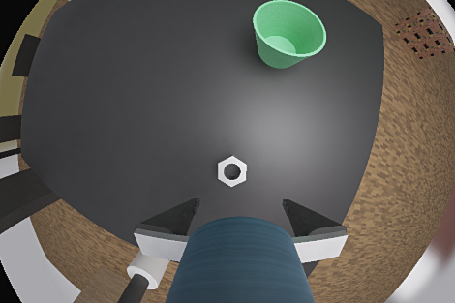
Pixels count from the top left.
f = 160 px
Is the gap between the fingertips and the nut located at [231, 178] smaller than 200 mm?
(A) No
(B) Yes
(B) Yes

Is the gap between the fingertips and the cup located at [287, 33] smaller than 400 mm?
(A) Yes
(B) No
(A) Yes

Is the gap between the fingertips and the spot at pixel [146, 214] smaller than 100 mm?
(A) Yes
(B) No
(B) No

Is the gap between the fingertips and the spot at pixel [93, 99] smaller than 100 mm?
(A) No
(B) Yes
(A) No

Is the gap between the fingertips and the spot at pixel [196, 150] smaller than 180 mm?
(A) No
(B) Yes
(B) Yes

